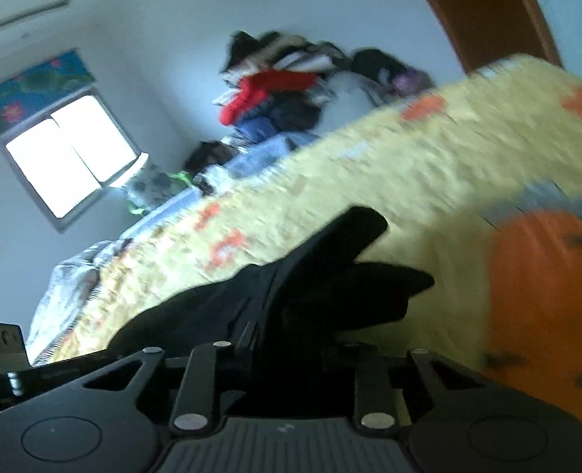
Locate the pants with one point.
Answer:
(289,292)

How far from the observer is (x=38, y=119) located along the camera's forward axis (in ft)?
6.371

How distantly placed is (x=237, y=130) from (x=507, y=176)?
2.031 m

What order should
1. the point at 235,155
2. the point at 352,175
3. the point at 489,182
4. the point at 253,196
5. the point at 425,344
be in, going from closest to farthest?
the point at 425,344 → the point at 489,182 → the point at 352,175 → the point at 253,196 → the point at 235,155

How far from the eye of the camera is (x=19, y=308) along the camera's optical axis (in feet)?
5.112

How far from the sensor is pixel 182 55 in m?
2.469

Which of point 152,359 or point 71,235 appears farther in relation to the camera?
point 71,235

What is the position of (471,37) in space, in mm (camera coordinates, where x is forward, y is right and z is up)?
(1611, 1235, 1385)

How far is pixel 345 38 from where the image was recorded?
79.27 inches

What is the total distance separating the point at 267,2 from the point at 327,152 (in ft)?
7.095

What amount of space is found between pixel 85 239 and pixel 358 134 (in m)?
2.287

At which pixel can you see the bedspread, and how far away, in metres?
(417,173), 0.342 metres

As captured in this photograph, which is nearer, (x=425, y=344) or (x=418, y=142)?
(x=425, y=344)

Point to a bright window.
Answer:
[67, 156]

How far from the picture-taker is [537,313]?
13.6 centimetres

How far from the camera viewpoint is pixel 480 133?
0.318 m

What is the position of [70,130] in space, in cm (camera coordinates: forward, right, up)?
(218.8, -190.7, 96.2)

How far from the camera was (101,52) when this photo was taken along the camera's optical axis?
2.441 meters

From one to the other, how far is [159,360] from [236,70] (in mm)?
2319

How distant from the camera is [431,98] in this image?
0.513 metres
